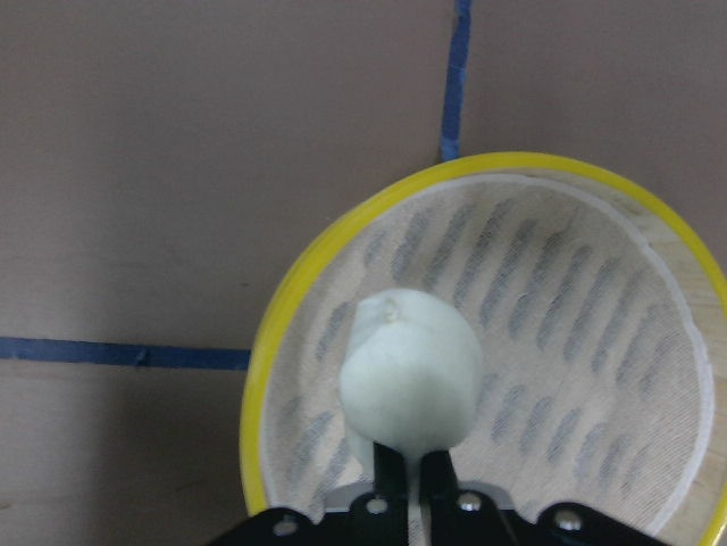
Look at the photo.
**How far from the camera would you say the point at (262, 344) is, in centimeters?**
19.8 centimeters

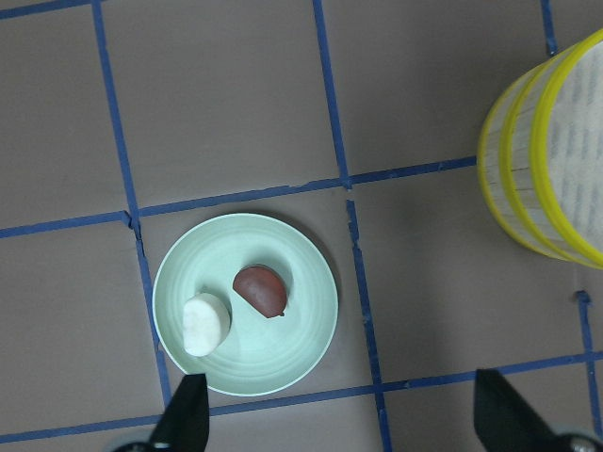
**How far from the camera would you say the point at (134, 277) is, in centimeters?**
50.8 centimeters

